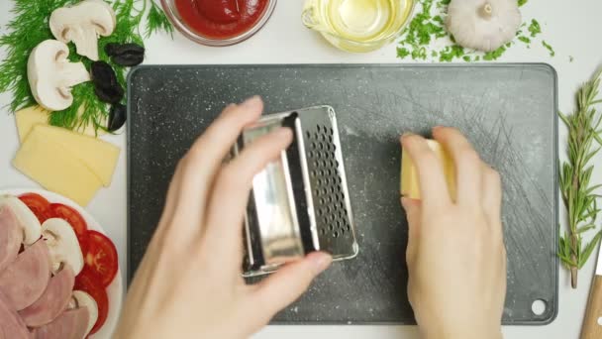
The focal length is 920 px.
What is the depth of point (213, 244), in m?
0.625
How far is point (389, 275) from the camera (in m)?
0.818
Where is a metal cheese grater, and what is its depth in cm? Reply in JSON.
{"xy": [298, 193], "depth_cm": 67.7}
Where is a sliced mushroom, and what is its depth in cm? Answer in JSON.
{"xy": [53, 74], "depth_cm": 81.7}
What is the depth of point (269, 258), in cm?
67.4
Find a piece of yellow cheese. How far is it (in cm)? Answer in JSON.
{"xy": [43, 118], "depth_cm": 83.4}
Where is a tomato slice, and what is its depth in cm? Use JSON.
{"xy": [95, 292], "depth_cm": 80.2}
